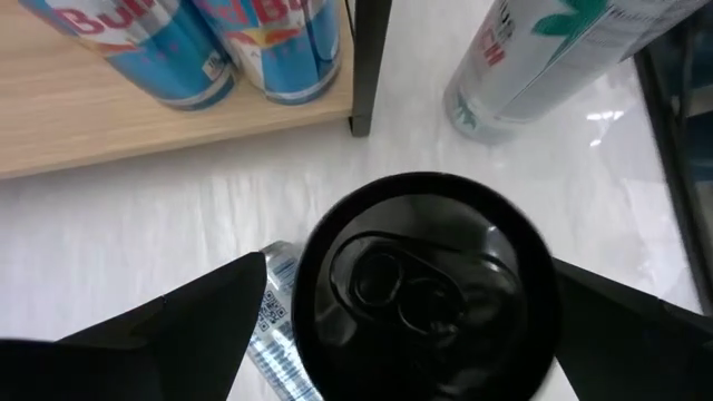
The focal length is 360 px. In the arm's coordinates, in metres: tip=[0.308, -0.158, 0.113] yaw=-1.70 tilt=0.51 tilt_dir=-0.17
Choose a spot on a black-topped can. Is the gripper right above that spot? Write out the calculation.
Black-topped can: pixel (429, 295)
Where the gripper would land: (392, 266)
Gap right in the picture ≈ 0.004 m
Gap up in the picture ≈ -0.006 m
Picture right, in the arm's axes = (cos(yaw), sin(yaw)) = (cos(-1.70), sin(-1.70)) = (-0.129, -0.992)
Picture up, in the arm's axes = (-sin(yaw), cos(yaw)) = (0.992, -0.129)
Move = gap right × picture right + gap up × picture up = 0.004 × (-0.129, -0.992) + (-0.006) × (0.992, -0.129) = (-0.006, -0.003) m
Goal = tip + move = (0.308, -0.158) + (-0.006, -0.003) = (0.302, -0.161) m
Distance to move = √((-0.006)² + (-0.003)²) = 0.007 m
Lined up (within 0.02 m)? 0.007 < 0.02, so yes
